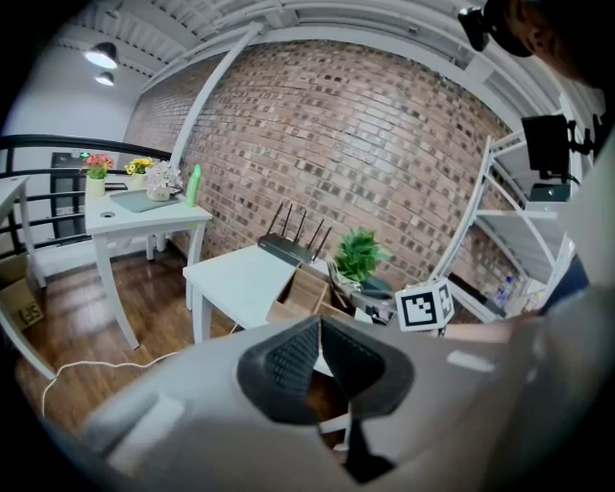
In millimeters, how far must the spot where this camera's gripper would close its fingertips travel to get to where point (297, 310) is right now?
321

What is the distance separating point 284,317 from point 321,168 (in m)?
0.753

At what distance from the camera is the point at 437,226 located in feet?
2.133

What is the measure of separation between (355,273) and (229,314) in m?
0.417

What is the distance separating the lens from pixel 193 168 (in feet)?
3.199

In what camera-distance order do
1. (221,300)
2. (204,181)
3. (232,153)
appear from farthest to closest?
(204,181)
(232,153)
(221,300)

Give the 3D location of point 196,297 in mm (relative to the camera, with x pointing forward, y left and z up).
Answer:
(384, 370, -173)

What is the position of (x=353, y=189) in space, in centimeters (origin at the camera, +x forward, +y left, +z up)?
(73.8, -22.9, 29.4)

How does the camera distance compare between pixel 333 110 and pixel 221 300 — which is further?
pixel 333 110

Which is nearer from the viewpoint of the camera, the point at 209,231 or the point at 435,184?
the point at 435,184

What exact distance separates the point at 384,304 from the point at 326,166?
745 millimetres

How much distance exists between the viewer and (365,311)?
0.883 feet

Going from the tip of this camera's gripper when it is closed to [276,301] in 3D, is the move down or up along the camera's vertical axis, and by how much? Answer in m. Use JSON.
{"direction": "down", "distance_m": 0.072}

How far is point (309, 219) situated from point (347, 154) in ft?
1.391

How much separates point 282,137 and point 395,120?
680 millimetres

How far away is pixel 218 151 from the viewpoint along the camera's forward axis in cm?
88.9

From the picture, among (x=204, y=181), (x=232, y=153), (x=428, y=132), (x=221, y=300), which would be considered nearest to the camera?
(x=221, y=300)

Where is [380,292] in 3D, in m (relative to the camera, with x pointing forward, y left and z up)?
(0.312, -0.163, -0.114)

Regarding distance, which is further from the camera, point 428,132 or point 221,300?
point 428,132

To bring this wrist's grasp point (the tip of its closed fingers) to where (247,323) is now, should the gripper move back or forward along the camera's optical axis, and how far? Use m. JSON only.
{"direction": "forward", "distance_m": 0.183}

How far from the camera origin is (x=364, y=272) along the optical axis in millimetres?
504

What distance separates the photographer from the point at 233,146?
2.801 ft

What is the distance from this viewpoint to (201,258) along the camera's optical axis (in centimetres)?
110.3

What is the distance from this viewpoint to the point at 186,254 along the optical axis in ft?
4.032

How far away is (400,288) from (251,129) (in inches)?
55.69

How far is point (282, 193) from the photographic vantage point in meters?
0.833

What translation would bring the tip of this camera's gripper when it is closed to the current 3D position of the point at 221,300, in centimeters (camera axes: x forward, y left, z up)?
(19.9, 22.6, -8.4)
